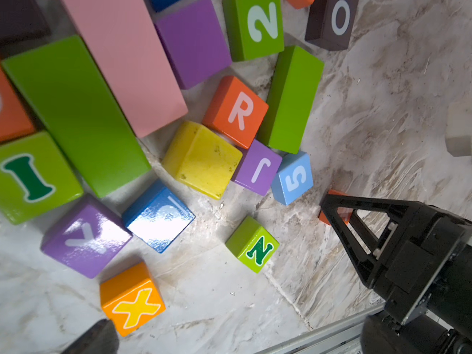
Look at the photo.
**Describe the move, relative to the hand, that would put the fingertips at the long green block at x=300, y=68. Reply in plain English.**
Measured from the fingertips in the gripper frame, the long green block at x=300, y=68 lies 0.039 m to the right, 0.083 m up and 0.110 m forward.

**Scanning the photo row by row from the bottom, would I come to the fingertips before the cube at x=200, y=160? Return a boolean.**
True.

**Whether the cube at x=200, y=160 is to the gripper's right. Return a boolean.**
False

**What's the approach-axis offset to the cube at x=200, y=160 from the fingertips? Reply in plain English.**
For the fingertips to be even with the cube at x=200, y=160, the arm must advance 0.055 m.

